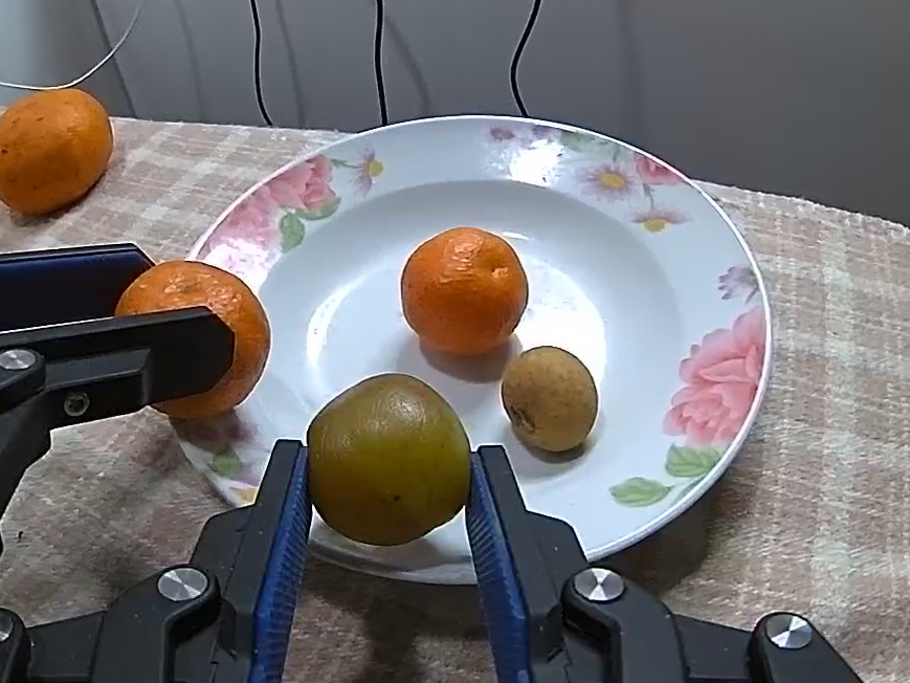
Prompt: Imagine showing someone this image flipped left-to-right; which object would they see farther left, the greenish-brown round fruit at (391,457) or the small tan fruit at (550,396)?
Response: The small tan fruit

Prompt: Switching this landscape shot to portrait by rotating it 90 degrees to the right, is the small tan fruit at (550,396) below or above the greenish-brown round fruit at (391,457)?
Response: Below

Prompt: With depth measured from the camera, does `depth(the greenish-brown round fruit at (391,457)) > depth(the small tangerine at (464,288))` hold?
Response: No

